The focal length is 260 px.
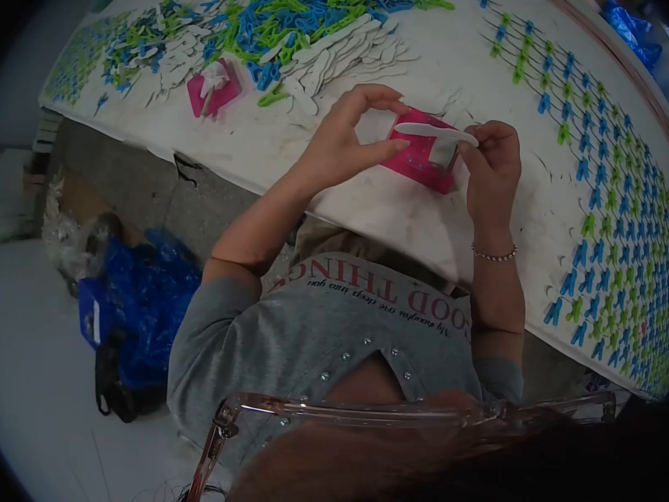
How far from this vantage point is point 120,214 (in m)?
1.316

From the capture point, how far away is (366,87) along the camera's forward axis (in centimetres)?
20.7

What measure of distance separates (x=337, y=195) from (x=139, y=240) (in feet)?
4.755

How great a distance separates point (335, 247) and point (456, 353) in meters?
0.283

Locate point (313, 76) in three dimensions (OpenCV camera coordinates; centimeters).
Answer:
(-3.7, -28.2, 34.7)

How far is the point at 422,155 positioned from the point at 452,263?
0.557 feet

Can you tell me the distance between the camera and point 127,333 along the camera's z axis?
1.070 meters

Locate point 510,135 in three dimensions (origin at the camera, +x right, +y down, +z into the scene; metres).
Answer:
(0.181, -0.123, 0.203)

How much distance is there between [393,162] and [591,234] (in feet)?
1.342

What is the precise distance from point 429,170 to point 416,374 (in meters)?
0.267

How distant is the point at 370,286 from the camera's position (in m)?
0.263

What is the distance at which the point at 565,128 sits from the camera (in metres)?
0.295

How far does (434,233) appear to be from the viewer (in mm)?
366

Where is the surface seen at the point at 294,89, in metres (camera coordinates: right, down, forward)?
(-0.070, -0.268, 0.362)

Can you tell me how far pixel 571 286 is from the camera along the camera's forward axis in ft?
1.050

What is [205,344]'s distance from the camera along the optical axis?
18.7 cm

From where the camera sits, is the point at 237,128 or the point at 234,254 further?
the point at 237,128

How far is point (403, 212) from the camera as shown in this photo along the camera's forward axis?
0.372m

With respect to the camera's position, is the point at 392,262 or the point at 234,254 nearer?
the point at 234,254

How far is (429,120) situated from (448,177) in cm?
8.9
